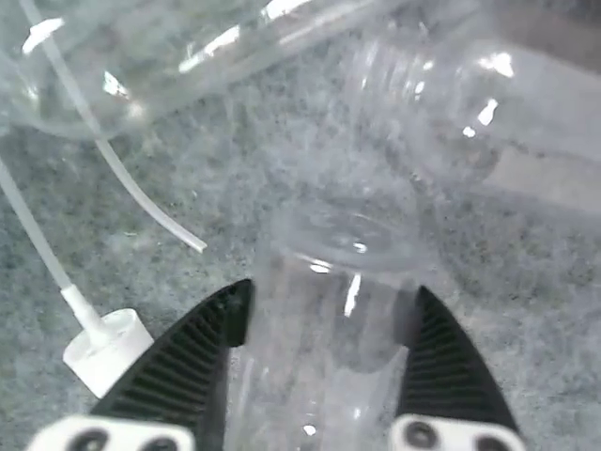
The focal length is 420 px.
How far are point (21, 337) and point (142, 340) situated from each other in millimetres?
44

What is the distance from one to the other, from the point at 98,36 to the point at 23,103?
29 mm

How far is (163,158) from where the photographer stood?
121 mm

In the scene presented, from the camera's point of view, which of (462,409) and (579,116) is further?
(579,116)

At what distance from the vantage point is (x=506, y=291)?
0.440ft

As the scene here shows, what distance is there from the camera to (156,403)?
84 mm

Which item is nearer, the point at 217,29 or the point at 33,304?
the point at 217,29

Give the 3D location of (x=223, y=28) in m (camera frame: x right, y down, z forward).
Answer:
(-0.023, -0.052, 0.111)

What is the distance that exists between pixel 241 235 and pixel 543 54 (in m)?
0.10

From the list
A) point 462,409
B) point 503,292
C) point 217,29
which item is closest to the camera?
point 462,409

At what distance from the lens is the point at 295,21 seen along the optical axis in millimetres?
111

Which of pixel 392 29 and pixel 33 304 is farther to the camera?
pixel 33 304

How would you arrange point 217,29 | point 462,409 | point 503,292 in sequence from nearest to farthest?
point 462,409 → point 217,29 → point 503,292

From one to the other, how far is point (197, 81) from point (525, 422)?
0.15 m

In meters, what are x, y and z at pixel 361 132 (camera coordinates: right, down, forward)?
(0.014, -0.027, 0.119)

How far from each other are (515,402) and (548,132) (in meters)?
0.09

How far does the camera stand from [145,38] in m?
0.11

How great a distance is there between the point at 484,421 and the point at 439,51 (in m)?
0.09

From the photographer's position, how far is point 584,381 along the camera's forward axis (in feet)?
0.47

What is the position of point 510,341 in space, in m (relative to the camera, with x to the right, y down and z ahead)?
(0.066, 0.038, 0.139)

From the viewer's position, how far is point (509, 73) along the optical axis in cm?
11.5

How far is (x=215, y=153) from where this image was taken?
0.395ft

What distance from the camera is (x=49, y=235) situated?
0.419 feet
